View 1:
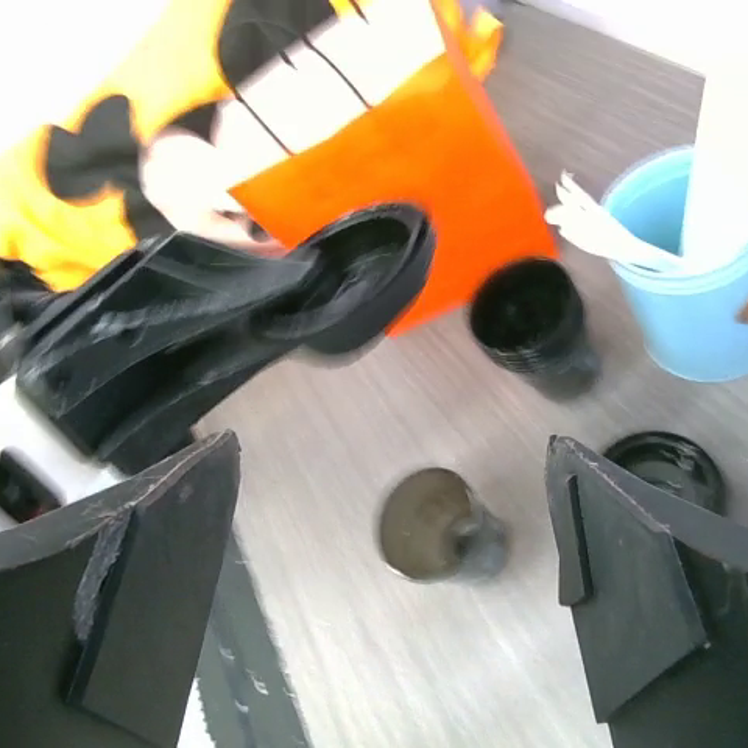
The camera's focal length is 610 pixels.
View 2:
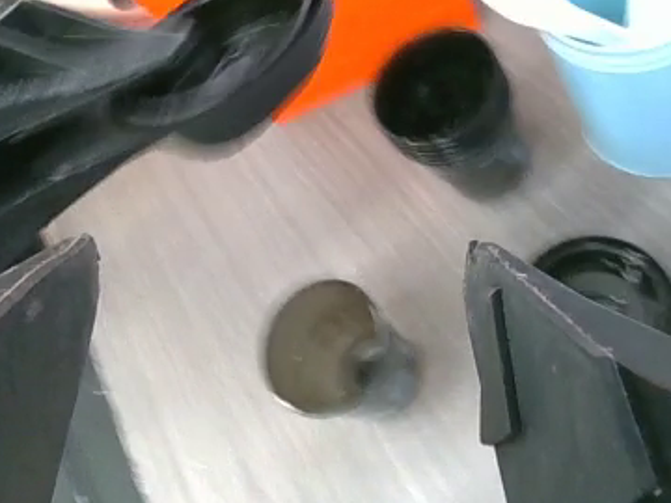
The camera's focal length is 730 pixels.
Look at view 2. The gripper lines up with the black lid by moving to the right.
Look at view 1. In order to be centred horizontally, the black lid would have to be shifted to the left.
